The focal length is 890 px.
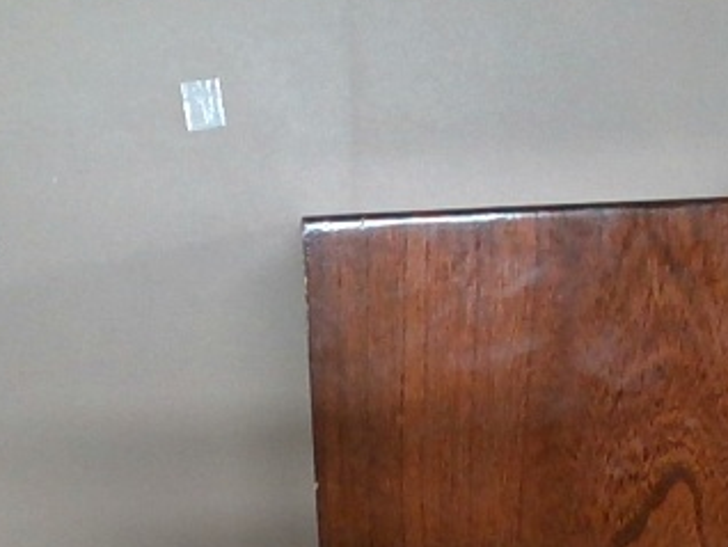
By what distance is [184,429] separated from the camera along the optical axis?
1.857 ft

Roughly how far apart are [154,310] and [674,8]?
1.224 feet

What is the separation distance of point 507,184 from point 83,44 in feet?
0.904

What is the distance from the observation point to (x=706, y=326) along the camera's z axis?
14.89 inches

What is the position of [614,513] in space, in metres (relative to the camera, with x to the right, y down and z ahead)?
(0.108, 0.104, 0.379)

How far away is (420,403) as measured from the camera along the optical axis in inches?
14.50

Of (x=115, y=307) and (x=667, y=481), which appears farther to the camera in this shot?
(x=115, y=307)

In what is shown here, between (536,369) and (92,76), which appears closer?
(536,369)

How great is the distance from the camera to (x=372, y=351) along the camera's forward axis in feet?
1.199

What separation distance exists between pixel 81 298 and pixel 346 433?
0.263 meters

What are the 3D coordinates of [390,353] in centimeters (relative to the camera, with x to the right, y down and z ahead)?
(1.1, 3.4, 36.6)

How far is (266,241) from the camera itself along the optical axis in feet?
1.854

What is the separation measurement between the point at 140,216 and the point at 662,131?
332 mm

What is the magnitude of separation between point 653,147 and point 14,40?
15.81 inches

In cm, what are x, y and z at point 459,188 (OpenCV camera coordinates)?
(5.9, -5.2, 57.4)

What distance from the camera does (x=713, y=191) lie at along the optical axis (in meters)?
0.587

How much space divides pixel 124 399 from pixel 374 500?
251 millimetres

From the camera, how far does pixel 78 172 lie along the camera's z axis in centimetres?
55.4

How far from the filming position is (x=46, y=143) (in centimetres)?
55.2

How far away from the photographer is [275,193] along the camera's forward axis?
1.852 ft

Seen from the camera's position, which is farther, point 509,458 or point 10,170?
point 10,170
